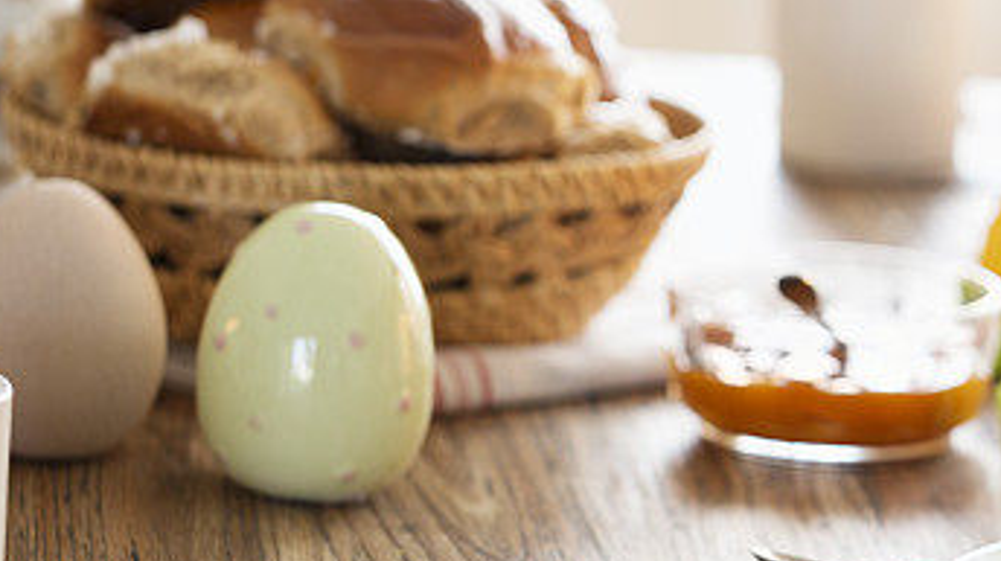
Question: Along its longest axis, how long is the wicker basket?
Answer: Approx. 0.22 m

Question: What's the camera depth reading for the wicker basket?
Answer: Approx. 1.49 m

